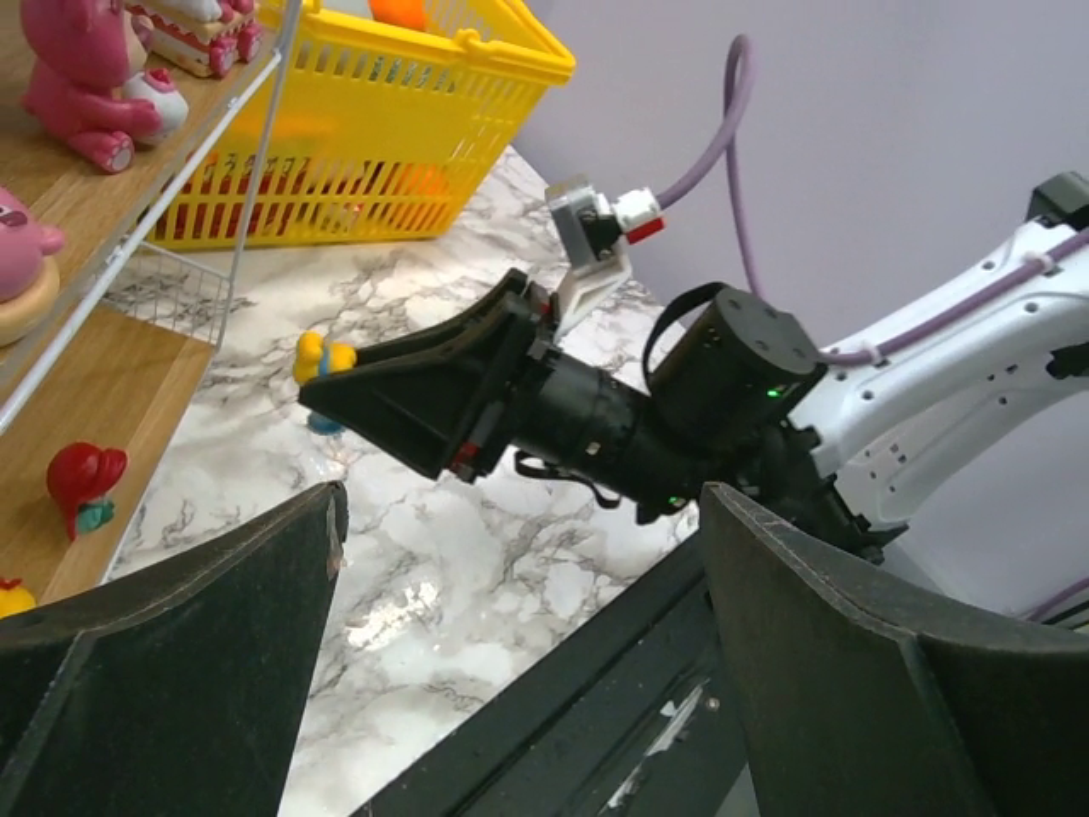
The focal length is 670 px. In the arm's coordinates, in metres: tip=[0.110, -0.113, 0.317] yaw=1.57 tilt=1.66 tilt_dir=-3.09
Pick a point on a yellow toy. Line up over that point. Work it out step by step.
Yellow toy: pixel (319, 356)
Spot straight below the gripper: below the image
Gap right in the image ~ -0.053 m
Gap up in the image ~ 0.165 m
Image right, in the arm's axes = (cos(yaw), sin(yaw)) = (cos(1.57), sin(1.57)) = (0.001, 1.000)
Image up, in the arm's axes = (-sin(yaw), cos(yaw)) = (-1.000, 0.001)
Move = gap right * image right + gap up * image up = -0.053 * (0.001, 1.000) + 0.165 * (-1.000, 0.001) = (-0.165, -0.053) m
Goal = tip + move = (0.110, -0.113) + (-0.165, -0.053) = (-0.055, -0.166) m
Distance to move = sqrt((-0.165)**2 + (-0.053)**2) = 0.173 m
Lined up before the move (within 0.02 m)? 0.173 >= 0.02, so no
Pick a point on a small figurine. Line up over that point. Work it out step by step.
Small figurine: pixel (85, 472)
Spot straight below the gripper: below the image
Gap right in the image ~ -0.143 m
Gap up in the image ~ 0.136 m
Image right, in the arm's axes = (cos(yaw), sin(yaw)) = (cos(1.57), sin(1.57)) = (0.001, 1.000)
Image up, in the arm's axes = (-sin(yaw), cos(yaw)) = (-1.000, 0.001)
Move = gap right * image right + gap up * image up = -0.143 * (0.001, 1.000) + 0.136 * (-1.000, 0.001) = (-0.136, -0.143) m
Goal = tip + move = (0.110, -0.113) + (-0.136, -0.143) = (-0.026, -0.256) m
Distance to move = sqrt((-0.136)**2 + (-0.143)**2) = 0.197 m
Lined up before the move (within 0.02 m)? 0.197 >= 0.02, so no
